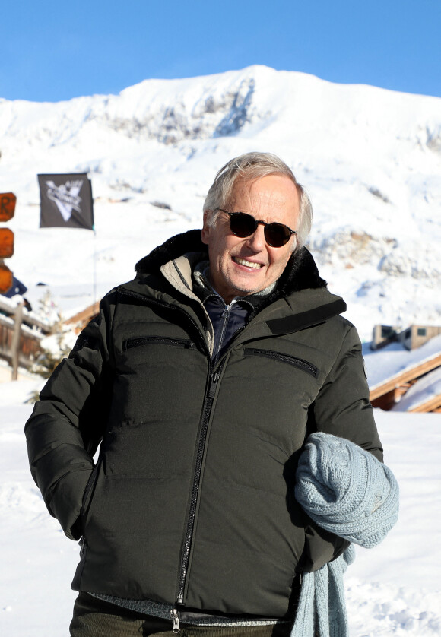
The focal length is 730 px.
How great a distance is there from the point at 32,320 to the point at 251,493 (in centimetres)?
1441

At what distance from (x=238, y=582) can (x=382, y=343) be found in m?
13.0

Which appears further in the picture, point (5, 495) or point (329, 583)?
point (5, 495)

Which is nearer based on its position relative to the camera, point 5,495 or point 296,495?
point 296,495

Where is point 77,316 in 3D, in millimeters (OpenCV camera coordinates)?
(-3227, -43, 16438)

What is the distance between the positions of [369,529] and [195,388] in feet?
1.73

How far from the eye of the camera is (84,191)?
14922 mm

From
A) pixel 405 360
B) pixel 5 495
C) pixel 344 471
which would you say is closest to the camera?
pixel 344 471

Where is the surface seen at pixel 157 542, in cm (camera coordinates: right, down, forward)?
(-15, 51, 168)

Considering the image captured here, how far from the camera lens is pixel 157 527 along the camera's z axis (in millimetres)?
1688

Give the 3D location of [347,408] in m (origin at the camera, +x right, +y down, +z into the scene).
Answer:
(0.33, 0.23, 1.88)

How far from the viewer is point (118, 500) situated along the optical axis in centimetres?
173

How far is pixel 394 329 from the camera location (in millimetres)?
14969

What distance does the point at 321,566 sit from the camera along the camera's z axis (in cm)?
176

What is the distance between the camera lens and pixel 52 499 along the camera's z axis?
5.92ft

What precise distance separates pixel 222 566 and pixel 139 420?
1.31ft

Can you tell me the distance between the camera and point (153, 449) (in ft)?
5.77

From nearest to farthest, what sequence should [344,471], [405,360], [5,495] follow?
[344,471], [5,495], [405,360]

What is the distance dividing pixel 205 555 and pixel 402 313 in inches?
1556

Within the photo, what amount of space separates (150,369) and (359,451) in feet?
1.81

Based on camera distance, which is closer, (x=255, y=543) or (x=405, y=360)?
(x=255, y=543)

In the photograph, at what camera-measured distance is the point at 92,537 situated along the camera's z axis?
68.4 inches

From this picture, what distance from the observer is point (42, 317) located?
1659 cm
